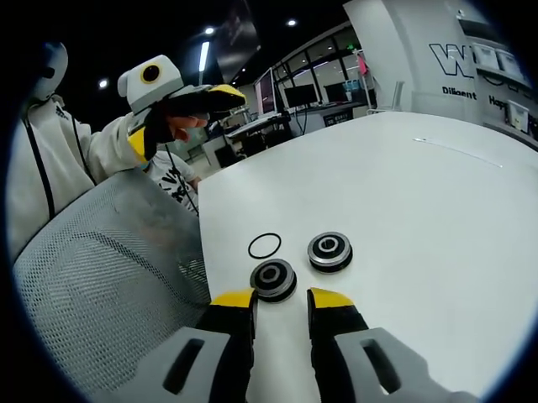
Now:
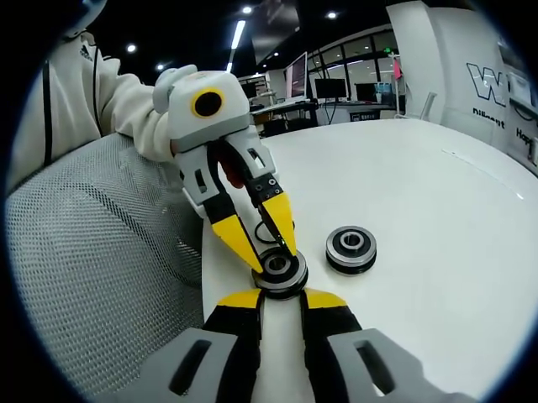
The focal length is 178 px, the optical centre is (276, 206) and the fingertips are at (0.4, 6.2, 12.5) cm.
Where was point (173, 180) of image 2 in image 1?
[169, 215]
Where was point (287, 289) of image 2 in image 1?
[279, 293]
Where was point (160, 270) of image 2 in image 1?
[172, 298]
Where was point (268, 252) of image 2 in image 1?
[261, 265]
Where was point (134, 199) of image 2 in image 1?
[140, 239]
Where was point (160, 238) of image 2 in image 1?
[168, 270]
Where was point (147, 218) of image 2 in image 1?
[153, 254]
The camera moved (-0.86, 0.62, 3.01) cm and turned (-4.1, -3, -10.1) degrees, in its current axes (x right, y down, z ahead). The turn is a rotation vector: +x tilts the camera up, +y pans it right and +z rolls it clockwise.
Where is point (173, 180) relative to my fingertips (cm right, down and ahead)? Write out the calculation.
Match in image 1: (169, 215)
Lens distortion: too large to triangulate
Depth by eye ≈ 25.9 cm
Right of the camera ≈ -17.1 cm
Down from the camera ≈ -4.5 cm
Offset = (right, down, depth) - fingertips = (-17.1, -4.5, 25.9) - (0.4, 6.2, 12.5) = (-17.5, -10.7, 13.4) cm
Would the fingertips close on that exact spot? no
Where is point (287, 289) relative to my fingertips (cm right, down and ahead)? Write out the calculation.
Match in image 1: (279, 293)
Lens distortion: too large to triangulate
Depth by eye ≈ 11.4 cm
Right of the camera ≈ 0.8 cm
Down from the camera ≈ 5.8 cm
Offset = (right, down, depth) - fingertips = (0.8, 5.8, 11.4) - (0.4, 6.2, 12.5) = (0.4, -0.4, -1.1) cm
Would the fingertips close on that exact spot? yes
